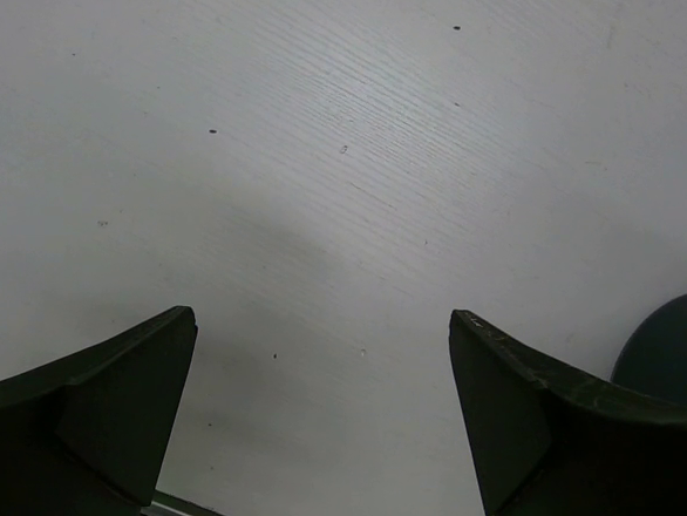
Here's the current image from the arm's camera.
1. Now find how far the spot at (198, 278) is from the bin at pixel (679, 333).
approx. 30.7 centimeters
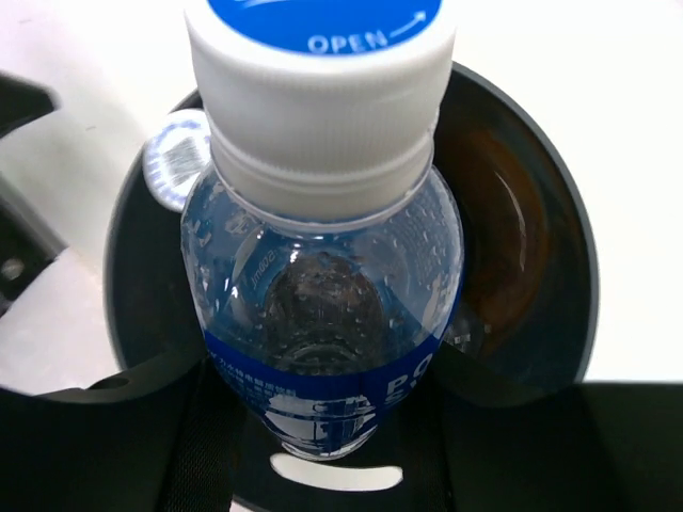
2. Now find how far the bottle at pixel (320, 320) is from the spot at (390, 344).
approx. 1.3 centimeters
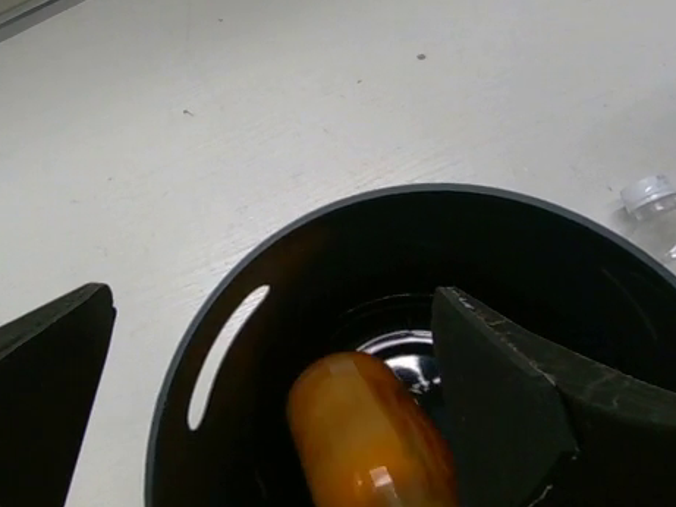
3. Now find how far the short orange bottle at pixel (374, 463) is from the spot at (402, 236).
approx. 9.4 centimeters
